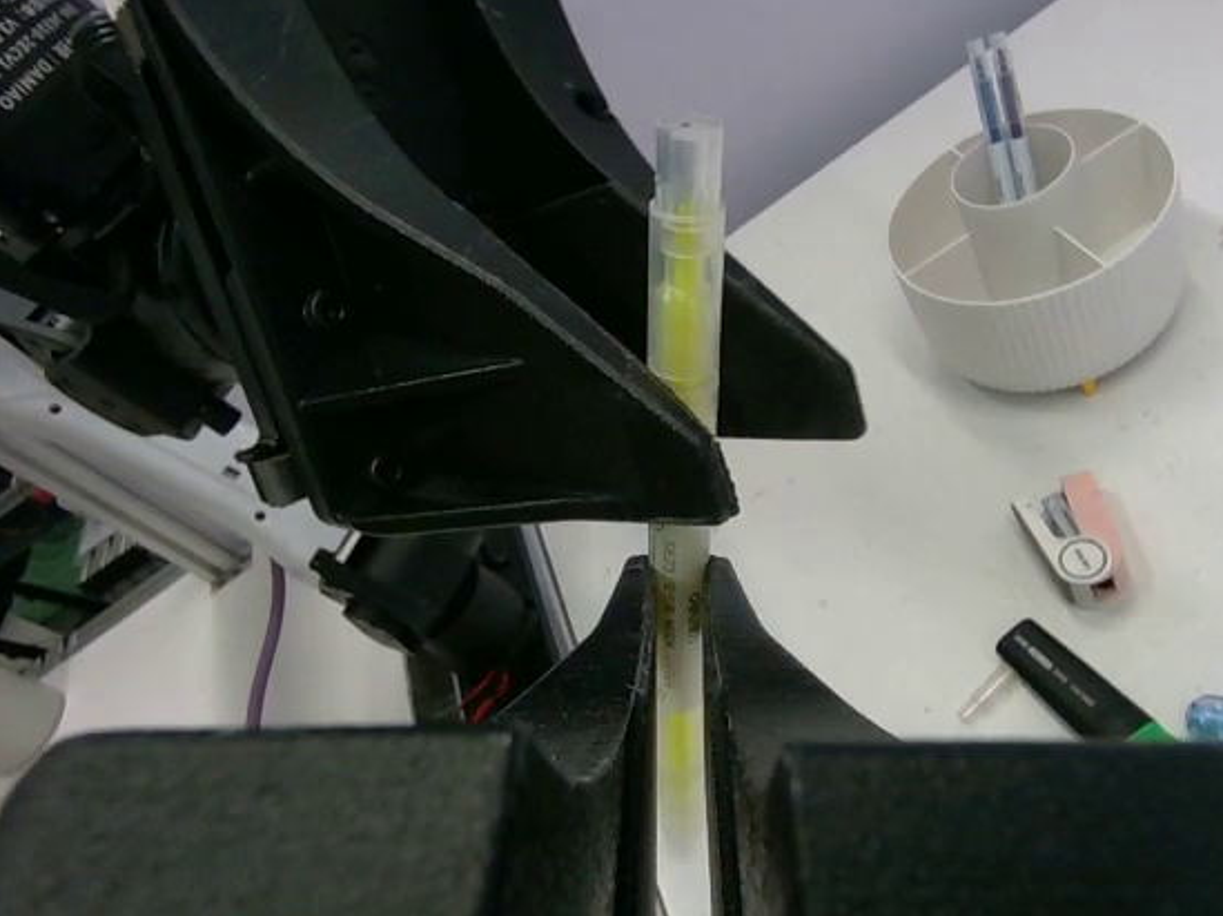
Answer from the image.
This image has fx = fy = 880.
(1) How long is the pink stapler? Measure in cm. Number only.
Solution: 5.7
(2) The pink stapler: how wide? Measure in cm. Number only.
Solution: 3.7
